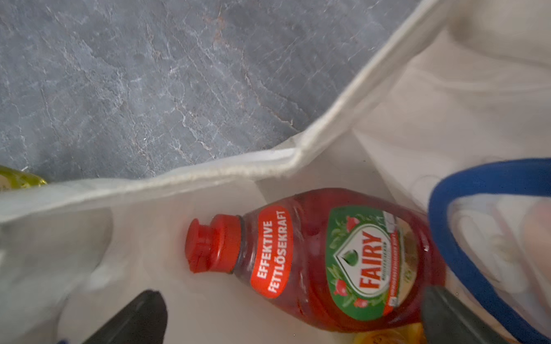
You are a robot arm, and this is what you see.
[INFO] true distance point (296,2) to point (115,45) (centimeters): 22.5
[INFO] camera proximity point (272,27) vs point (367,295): point (367,295)
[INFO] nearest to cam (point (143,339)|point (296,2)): point (143,339)
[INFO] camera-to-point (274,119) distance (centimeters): 30.5
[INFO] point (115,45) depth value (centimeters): 33.0
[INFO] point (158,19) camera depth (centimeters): 33.4
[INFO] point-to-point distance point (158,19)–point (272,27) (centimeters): 14.0
